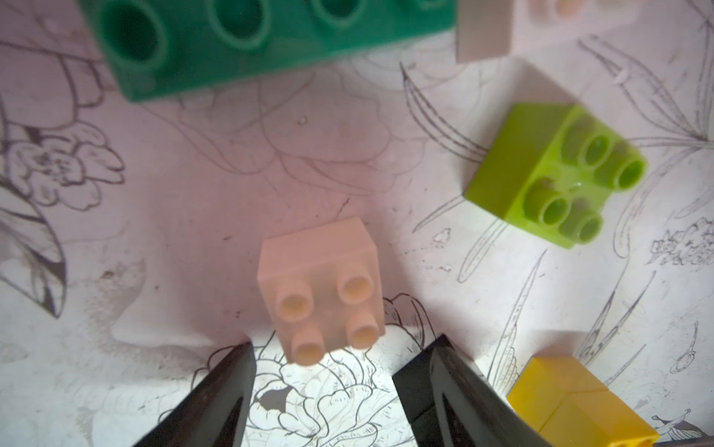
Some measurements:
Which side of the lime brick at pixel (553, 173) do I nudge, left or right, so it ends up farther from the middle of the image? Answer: left
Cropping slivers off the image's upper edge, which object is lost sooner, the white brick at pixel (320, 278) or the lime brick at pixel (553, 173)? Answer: the lime brick
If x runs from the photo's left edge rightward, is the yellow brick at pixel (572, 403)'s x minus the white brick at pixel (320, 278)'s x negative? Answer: no
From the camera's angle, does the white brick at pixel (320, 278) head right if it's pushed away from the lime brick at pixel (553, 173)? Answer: no
